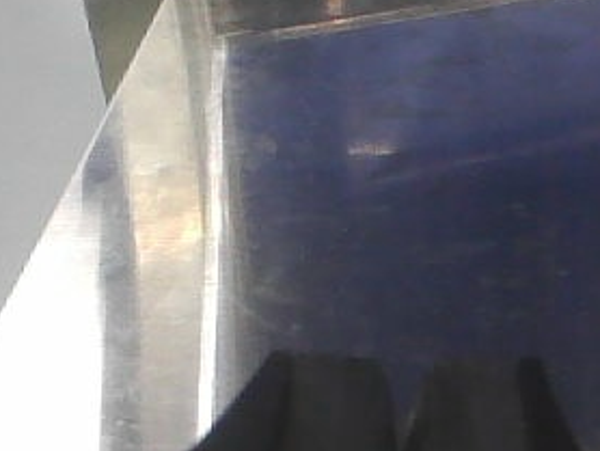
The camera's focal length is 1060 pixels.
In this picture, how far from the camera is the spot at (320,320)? ~297 mm
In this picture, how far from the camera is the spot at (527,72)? ~416 mm
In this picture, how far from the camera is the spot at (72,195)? ~337 mm
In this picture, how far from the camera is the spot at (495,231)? ~321 mm
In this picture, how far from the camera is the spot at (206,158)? ~361 mm
